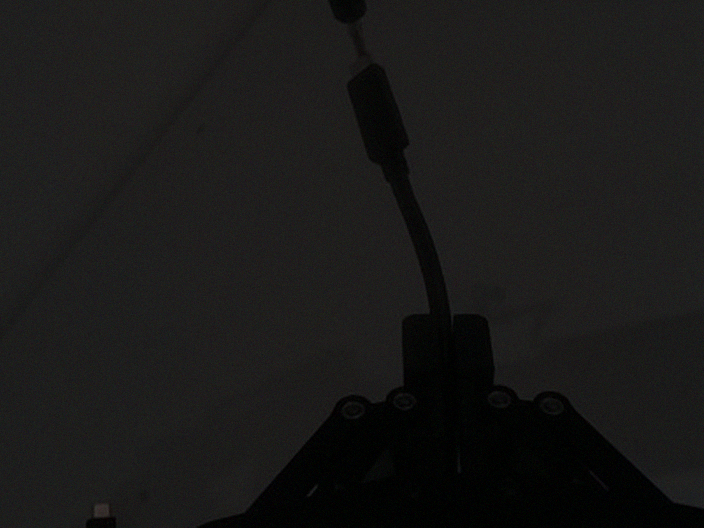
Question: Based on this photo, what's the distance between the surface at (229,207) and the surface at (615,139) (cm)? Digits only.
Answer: 24

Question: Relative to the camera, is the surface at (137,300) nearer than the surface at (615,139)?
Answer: No

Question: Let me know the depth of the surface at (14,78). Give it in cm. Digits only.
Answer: 47

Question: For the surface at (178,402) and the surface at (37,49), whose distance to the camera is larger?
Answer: surface at (37,49)

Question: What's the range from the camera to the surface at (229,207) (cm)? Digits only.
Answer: 45

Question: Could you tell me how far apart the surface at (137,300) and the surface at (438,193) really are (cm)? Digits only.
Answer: 19

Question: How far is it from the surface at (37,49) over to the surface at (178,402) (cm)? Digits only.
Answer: 27

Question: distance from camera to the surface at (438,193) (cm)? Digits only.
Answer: 39

